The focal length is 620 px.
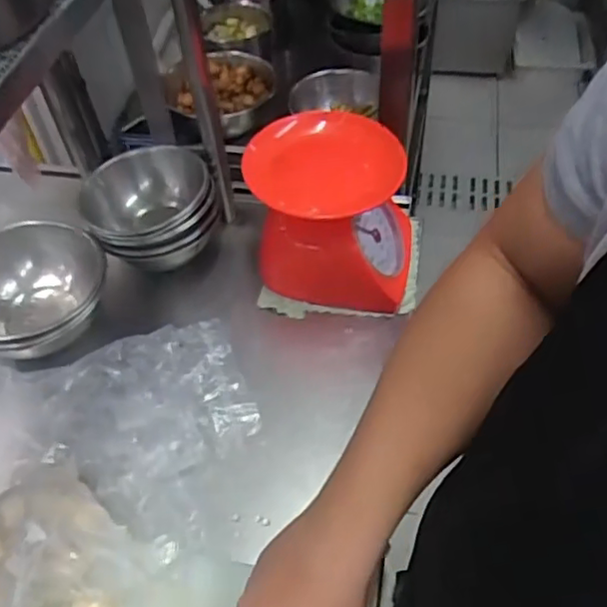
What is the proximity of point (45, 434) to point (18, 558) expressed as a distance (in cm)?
17.8

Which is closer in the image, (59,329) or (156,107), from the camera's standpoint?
(59,329)

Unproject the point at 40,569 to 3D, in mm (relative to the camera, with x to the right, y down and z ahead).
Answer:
(-193, 196, 455)

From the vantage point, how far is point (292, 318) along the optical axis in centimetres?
73.5

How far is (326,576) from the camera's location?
1.297ft

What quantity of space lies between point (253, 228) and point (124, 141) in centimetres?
162.5

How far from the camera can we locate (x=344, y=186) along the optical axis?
64.6 centimetres

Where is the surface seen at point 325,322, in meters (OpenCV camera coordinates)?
(0.026, 0.023, 0.724)

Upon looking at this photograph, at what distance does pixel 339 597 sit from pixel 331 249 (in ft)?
1.33

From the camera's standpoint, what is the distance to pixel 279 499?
60.0 centimetres

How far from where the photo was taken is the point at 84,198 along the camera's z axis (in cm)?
74.4

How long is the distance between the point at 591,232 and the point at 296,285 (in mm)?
442

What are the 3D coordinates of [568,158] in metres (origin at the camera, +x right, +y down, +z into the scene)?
(0.141, -0.077, 0.329)

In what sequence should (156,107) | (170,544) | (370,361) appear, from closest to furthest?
(170,544) < (370,361) < (156,107)

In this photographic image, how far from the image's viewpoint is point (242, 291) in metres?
0.78

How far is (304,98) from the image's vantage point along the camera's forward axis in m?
0.96

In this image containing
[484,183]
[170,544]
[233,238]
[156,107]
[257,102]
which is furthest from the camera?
[484,183]

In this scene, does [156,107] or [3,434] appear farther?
[156,107]

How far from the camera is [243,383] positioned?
0.68 metres

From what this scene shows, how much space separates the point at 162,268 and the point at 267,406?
9.55 inches

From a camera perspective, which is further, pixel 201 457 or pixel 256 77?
pixel 256 77

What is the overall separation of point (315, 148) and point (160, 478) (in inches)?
15.01

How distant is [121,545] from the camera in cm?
51.5
